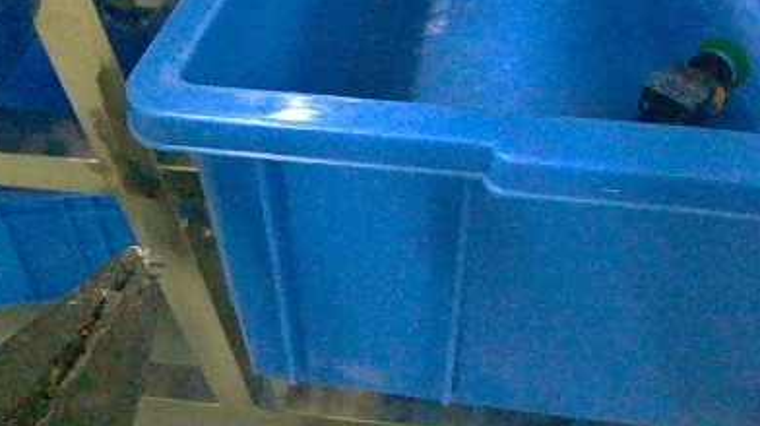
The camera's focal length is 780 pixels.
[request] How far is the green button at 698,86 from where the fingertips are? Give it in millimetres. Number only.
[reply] 424
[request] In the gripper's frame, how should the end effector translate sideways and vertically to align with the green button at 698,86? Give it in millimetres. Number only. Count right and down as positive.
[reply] [171, 163]
